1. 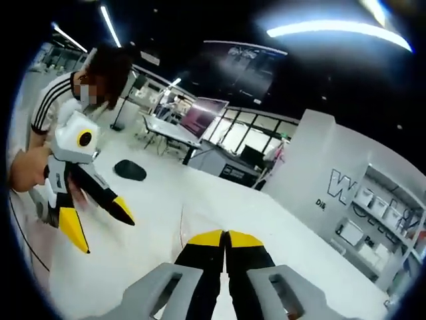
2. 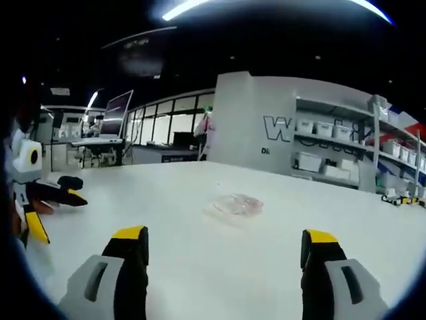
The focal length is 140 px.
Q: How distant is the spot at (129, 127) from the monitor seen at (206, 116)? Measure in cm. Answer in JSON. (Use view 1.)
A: {"value_cm": 354}
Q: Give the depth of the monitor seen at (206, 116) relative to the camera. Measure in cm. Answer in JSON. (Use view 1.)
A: {"value_cm": 68}
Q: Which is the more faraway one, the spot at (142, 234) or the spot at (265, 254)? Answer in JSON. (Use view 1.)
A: {"value": "spot at (142, 234)"}
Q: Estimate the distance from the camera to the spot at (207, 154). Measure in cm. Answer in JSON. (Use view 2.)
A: {"value_cm": 305}
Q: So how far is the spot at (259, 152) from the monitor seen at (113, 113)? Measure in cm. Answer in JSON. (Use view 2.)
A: {"value_cm": 255}
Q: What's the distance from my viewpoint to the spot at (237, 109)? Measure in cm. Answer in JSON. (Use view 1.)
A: {"value_cm": 528}
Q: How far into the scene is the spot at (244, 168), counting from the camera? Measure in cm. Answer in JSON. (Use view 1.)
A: {"value_cm": 260}
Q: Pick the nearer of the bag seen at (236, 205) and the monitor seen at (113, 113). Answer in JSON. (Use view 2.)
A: {"value": "bag"}
